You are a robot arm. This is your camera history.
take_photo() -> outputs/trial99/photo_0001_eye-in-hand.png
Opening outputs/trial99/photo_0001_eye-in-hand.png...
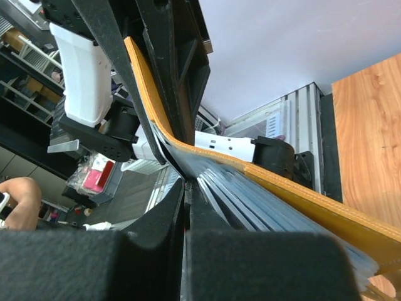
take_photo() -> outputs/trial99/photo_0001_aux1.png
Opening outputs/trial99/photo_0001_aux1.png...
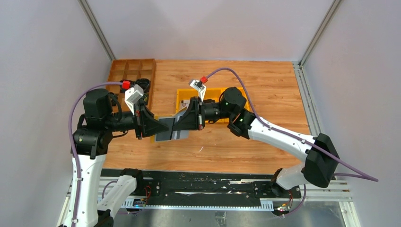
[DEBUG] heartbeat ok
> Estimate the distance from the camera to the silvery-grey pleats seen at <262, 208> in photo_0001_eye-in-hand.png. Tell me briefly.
It's roughly 100 millimetres from the lens.
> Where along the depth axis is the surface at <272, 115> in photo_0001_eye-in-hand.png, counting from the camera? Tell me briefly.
Estimated at 698 millimetres.
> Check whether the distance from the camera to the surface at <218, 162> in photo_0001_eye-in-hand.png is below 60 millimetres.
No
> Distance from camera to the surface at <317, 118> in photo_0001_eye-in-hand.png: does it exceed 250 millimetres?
Yes
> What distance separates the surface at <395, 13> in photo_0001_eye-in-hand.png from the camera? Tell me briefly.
Roughly 496 millimetres from the viewpoint.
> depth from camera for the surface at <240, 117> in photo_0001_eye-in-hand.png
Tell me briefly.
Looks like 800 millimetres.
